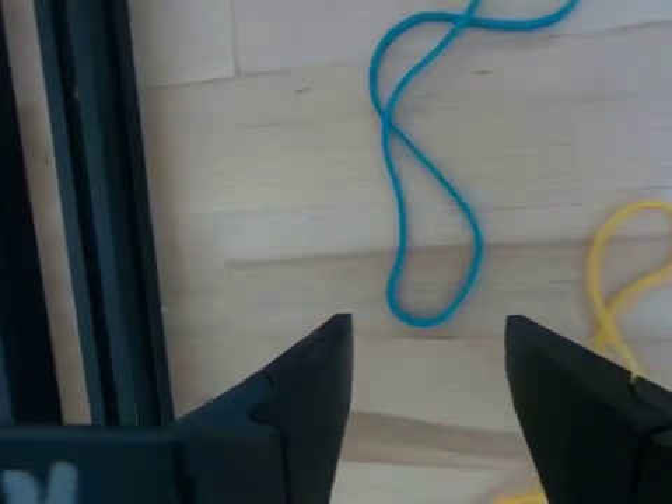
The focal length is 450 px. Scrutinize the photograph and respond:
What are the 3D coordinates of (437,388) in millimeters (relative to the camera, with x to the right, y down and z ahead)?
(35, 47, 152)

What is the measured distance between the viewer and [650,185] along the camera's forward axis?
0.127 metres

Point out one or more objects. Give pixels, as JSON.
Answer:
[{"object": "yellow band", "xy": [636, 273]}, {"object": "blue rubber band", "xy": [427, 182]}]

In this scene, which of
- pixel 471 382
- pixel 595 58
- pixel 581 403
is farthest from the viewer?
pixel 471 382

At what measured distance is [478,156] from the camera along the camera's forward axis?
0.140m

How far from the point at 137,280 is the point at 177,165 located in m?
0.044

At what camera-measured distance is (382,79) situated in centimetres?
14.5

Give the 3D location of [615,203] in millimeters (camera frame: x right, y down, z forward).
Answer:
(85, -15, 130)

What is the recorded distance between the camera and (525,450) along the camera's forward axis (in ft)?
0.479

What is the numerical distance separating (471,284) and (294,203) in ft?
0.215

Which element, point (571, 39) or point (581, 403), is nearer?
point (581, 403)

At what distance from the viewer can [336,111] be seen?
0.493 ft

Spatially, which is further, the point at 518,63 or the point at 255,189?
the point at 255,189

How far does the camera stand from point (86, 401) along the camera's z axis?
19.2 cm

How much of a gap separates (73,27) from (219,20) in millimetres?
49

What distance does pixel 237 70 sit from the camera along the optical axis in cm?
15.8

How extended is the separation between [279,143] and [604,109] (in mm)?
103

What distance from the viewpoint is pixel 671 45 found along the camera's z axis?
122mm
